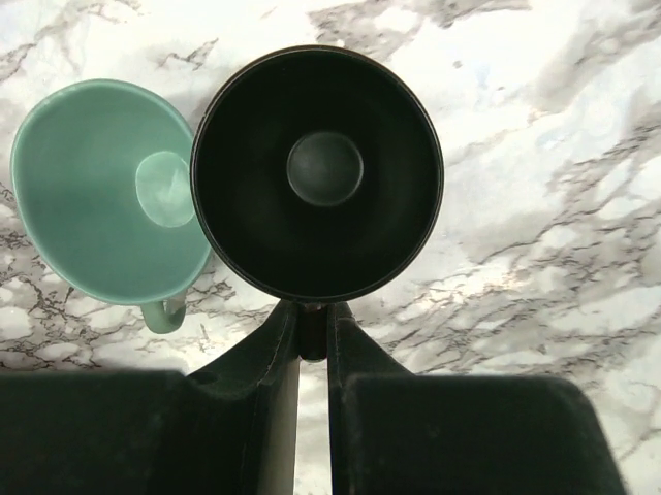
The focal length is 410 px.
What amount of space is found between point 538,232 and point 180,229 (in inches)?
8.22

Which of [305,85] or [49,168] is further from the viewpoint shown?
[49,168]

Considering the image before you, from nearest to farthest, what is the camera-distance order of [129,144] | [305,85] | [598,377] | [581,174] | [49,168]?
[305,85] < [49,168] < [129,144] < [581,174] < [598,377]

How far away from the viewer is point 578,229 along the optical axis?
0.785ft

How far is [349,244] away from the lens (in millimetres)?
144

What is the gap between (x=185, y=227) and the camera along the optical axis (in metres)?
0.23

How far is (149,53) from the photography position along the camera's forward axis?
21.4 centimetres

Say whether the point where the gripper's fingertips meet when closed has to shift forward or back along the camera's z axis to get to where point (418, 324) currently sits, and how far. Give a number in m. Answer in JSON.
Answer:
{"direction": "forward", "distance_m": 0.100}

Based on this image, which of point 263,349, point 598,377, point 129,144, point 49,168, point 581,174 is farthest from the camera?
point 598,377

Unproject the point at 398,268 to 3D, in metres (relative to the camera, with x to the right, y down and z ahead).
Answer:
(0.018, 0.005, 0.113)

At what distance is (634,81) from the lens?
0.22m

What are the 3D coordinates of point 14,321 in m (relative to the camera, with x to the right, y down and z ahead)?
(-0.193, 0.042, 0.243)

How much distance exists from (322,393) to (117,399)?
0.24 metres

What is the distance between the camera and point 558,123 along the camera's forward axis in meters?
0.23

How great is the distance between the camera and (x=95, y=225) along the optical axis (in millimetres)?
201

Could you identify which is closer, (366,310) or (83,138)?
(83,138)

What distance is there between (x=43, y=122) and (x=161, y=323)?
10.0cm

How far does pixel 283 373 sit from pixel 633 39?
26.0 centimetres

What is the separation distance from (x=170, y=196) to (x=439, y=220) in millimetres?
155

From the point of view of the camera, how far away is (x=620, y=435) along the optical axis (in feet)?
0.88

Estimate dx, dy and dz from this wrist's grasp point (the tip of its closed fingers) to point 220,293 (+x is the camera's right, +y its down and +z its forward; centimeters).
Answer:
(-6.1, 0.6, 9.3)

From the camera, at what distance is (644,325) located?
25.3 centimetres

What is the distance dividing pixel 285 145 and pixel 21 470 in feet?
0.45

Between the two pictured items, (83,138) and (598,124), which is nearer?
(83,138)

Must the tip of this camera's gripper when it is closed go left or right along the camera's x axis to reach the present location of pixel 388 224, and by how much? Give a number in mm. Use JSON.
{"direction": "right", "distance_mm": 25}

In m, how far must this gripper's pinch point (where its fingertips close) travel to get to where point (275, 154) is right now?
0.06

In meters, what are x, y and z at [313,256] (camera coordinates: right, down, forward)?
(-0.007, 0.001, 0.142)
